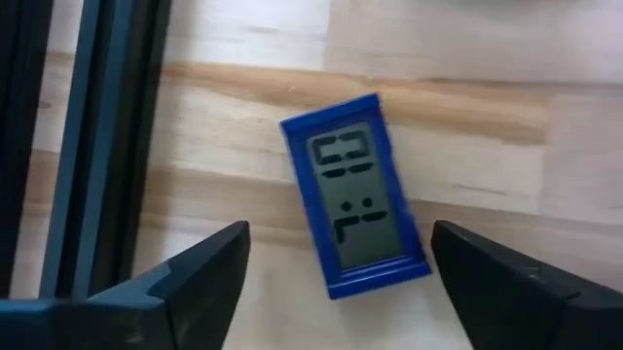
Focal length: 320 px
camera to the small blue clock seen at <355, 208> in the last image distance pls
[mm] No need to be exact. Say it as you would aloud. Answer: one hundred six millimetres
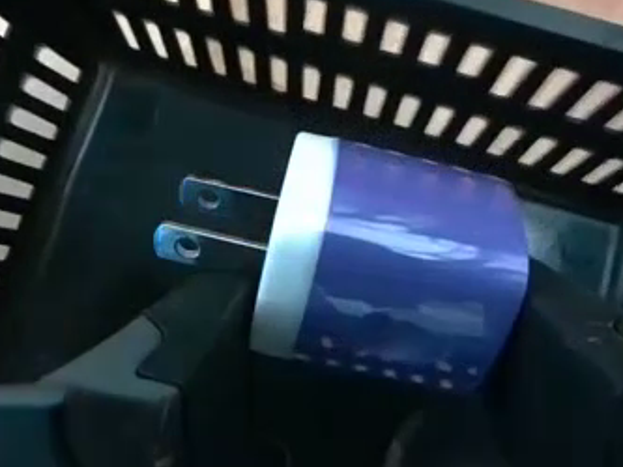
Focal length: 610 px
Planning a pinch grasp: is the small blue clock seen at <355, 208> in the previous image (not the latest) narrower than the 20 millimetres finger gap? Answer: no
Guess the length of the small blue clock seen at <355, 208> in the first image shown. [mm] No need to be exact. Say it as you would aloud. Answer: sixty-one millimetres
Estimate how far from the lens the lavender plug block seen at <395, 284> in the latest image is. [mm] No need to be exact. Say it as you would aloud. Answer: eighty millimetres
